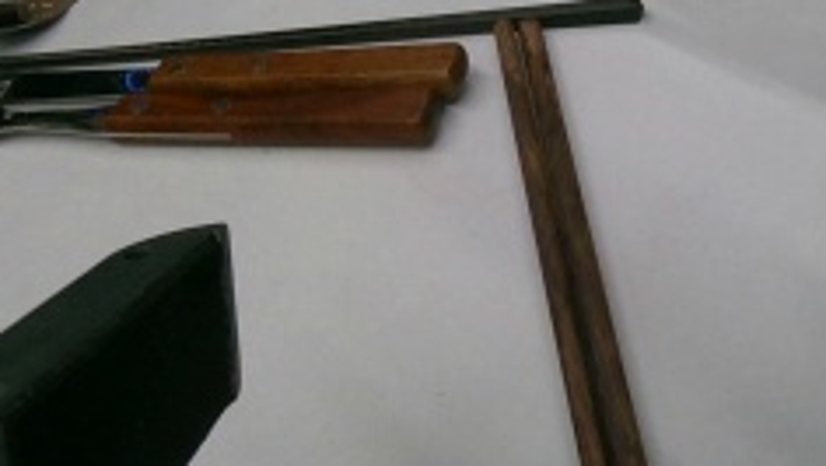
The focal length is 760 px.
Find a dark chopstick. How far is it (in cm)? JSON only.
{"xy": [607, 432], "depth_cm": 14.3}
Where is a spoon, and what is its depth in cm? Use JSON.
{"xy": [5, 15], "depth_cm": 26.4}
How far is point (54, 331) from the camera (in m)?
0.066
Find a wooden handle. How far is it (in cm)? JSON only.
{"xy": [365, 113], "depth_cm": 20.3}
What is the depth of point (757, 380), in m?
0.147
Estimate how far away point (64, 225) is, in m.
0.203
